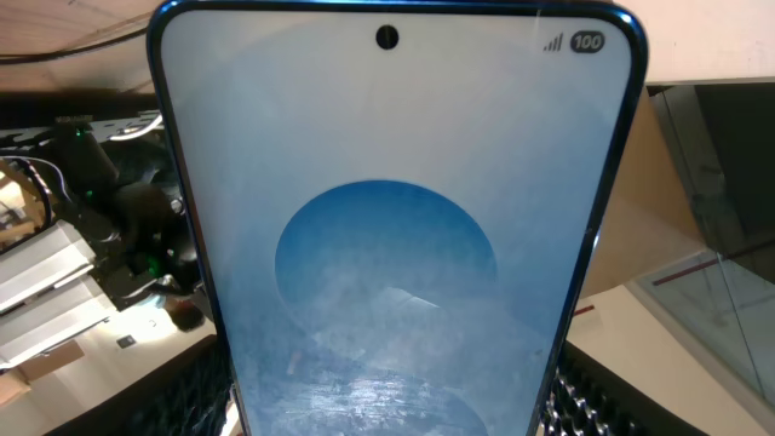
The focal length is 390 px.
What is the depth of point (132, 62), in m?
0.400
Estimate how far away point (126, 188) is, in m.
0.416
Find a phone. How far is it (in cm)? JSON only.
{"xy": [396, 131], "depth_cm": 7.0}
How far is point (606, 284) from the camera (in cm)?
93.9
